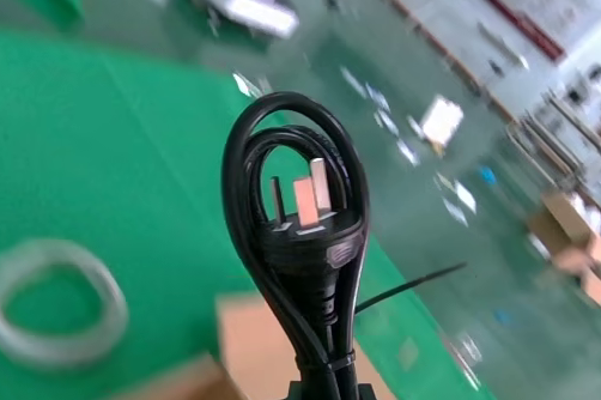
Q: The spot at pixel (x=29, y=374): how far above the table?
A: 0.0 cm.
